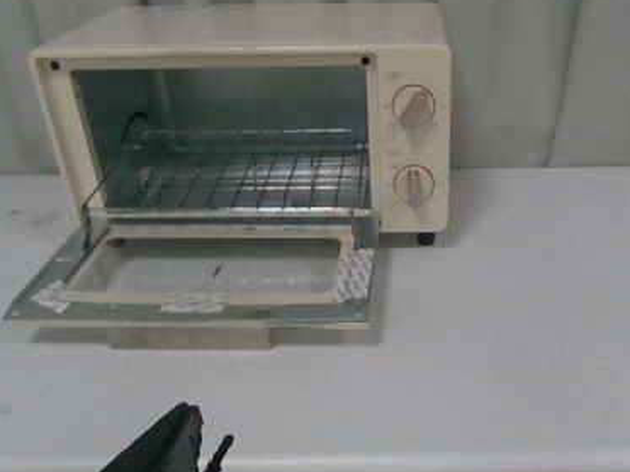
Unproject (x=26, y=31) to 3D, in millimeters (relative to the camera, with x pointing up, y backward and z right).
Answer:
(221, -773, -309)

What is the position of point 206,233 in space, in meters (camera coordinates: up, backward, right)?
(0.002, -0.619, -0.095)

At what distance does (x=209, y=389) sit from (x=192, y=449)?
1.410 ft

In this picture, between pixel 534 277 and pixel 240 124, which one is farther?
pixel 240 124

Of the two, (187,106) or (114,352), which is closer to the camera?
(114,352)

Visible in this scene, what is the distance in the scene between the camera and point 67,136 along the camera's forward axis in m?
0.626

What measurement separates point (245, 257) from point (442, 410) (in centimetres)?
24.9

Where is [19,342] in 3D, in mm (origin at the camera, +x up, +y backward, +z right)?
(-86, -572, -237)

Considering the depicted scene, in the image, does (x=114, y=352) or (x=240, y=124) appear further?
(x=240, y=124)

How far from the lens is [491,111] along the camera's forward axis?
75.7 cm

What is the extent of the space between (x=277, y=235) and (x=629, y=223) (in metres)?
0.384

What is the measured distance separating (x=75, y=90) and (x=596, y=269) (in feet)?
1.635

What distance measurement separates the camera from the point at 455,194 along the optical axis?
0.768 metres

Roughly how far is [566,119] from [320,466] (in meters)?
0.504

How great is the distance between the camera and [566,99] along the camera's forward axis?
734 millimetres

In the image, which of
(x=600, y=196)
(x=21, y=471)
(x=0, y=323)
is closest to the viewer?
(x=21, y=471)

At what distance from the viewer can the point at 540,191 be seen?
778 millimetres

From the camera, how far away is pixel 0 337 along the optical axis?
1.921ft

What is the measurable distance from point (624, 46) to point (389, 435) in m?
0.509

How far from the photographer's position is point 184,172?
0.735 meters

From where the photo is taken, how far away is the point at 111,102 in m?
0.686

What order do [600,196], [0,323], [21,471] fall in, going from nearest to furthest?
[21,471], [0,323], [600,196]

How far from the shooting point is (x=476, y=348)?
529mm
